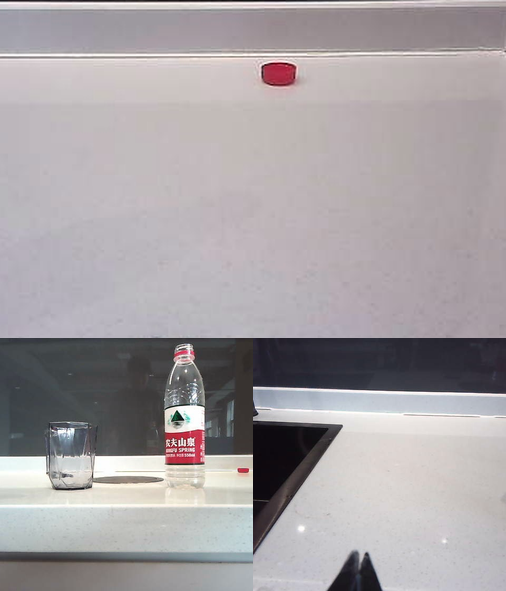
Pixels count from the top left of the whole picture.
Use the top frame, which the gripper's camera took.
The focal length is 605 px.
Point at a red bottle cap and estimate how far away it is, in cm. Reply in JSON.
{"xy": [281, 72], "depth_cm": 57.2}
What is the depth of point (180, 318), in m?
0.279
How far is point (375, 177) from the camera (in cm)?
40.2
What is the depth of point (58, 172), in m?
0.409
